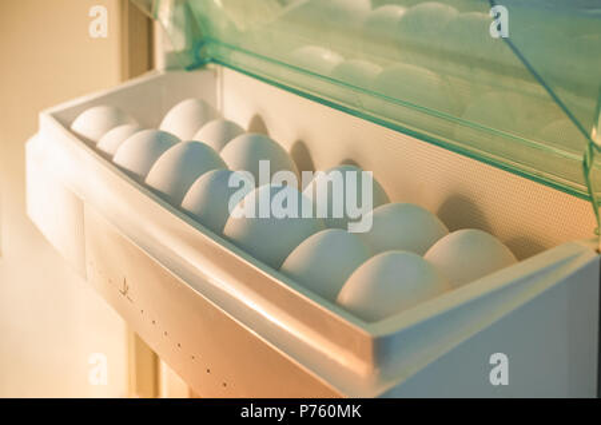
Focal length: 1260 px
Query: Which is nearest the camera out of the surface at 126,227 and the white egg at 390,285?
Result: the white egg at 390,285
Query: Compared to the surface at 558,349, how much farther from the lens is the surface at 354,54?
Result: about 12.9 cm
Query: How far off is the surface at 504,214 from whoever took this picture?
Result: about 61.5 cm
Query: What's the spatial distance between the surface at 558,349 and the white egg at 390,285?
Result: about 7.7 cm
